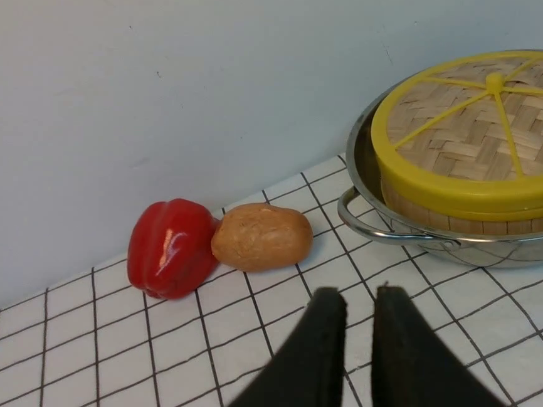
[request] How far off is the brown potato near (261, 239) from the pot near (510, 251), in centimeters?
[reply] About 20.7 cm, straight-line.
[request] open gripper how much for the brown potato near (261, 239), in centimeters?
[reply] 6.0 cm
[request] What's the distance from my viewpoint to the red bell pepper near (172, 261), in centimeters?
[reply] 49.7 cm, roughly.
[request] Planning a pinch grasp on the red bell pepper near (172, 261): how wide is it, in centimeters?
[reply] 7.3 cm wide.
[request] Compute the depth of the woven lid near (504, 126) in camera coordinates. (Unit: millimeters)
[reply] About 469 mm.
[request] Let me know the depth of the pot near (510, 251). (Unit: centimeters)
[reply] It's about 43.0 cm away.
